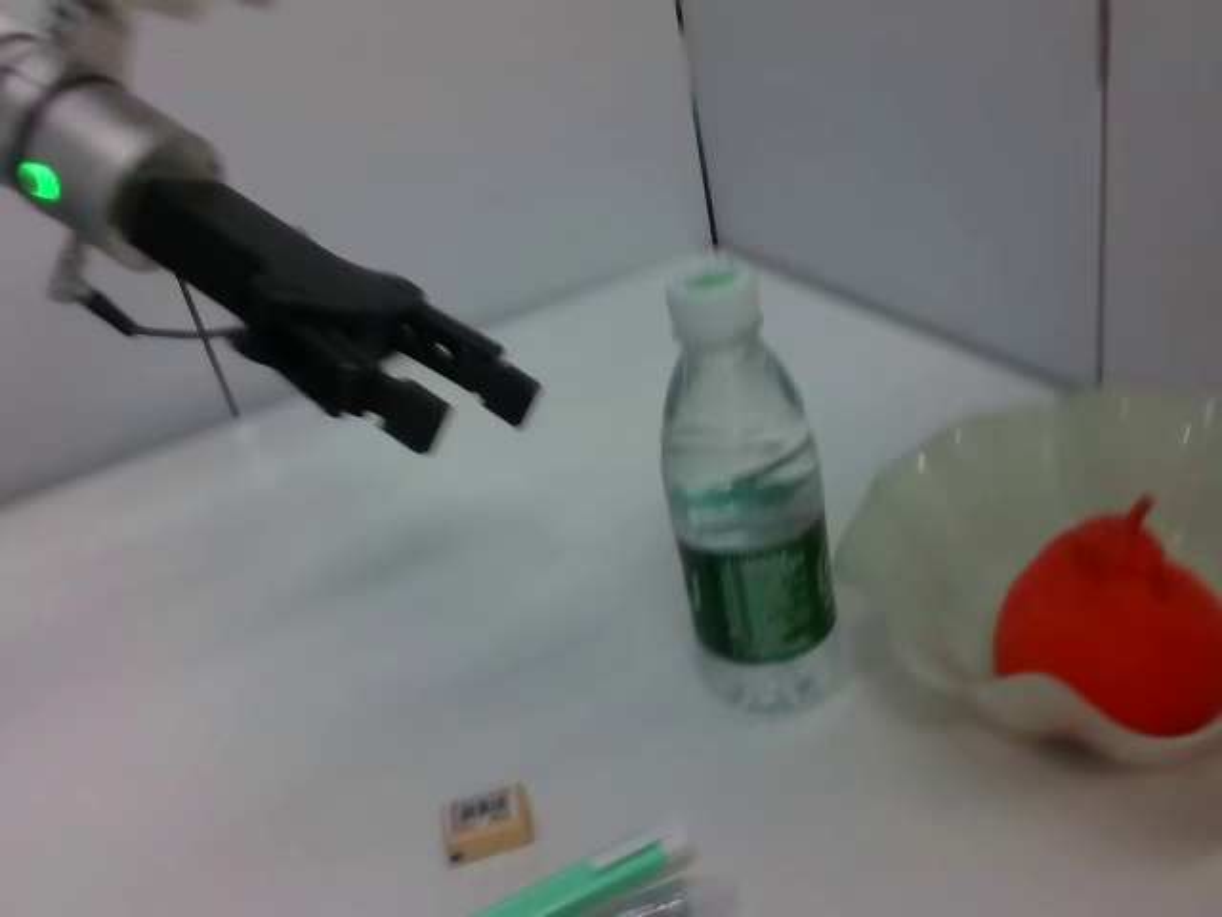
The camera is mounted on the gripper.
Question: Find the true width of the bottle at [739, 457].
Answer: ~5.7 cm

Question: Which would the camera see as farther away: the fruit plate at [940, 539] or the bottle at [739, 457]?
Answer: the fruit plate

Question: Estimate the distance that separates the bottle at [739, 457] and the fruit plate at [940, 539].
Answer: ~13.2 cm

